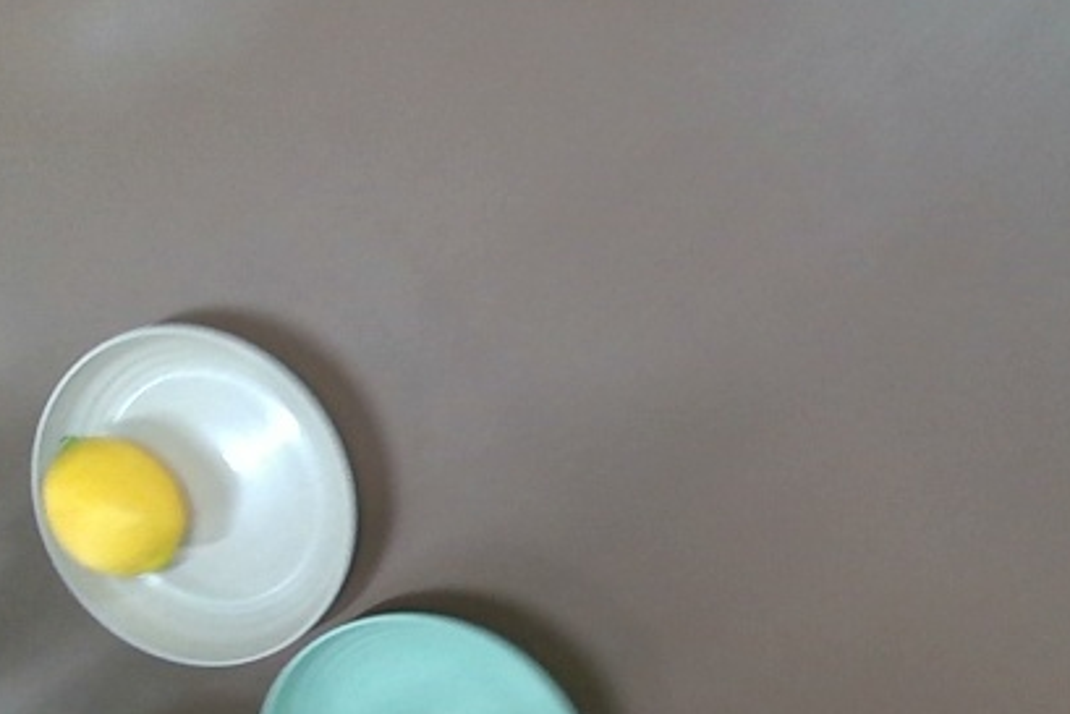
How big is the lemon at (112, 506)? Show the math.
True size ≈ 7.5 cm
Edges: (43, 506), (187, 506)
Apparent size = 187 − 43 = 144 px
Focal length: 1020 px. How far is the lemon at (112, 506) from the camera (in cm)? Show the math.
Distance from the camera = focal length × true size / apparent size = 1020 × 7.5 / 144 = 53.1 cm
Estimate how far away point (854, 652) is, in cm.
54.0
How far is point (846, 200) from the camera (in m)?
0.495
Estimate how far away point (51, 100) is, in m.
0.561
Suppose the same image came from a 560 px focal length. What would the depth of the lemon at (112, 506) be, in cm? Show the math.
Distance from the camera = focal length × true size / apparent size = 560 × 7.5 / 144 = 29.2 cm
